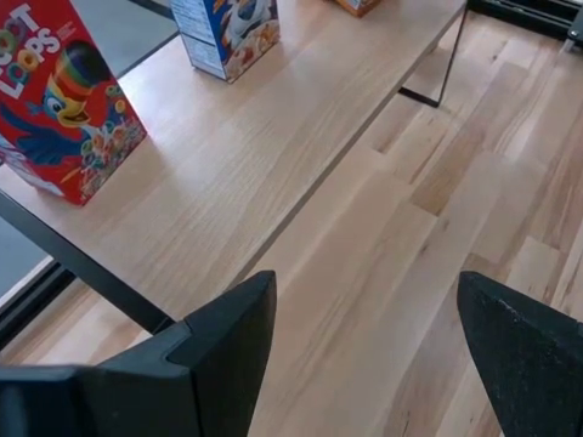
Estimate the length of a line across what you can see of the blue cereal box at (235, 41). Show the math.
Real size ≈ 7.6 cm
Edge pixels: (184, 41), (276, 41)
Apparent size = 276 - 184 = 92 px
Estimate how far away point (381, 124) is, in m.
0.495
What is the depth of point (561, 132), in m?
0.488
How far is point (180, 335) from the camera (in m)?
0.068
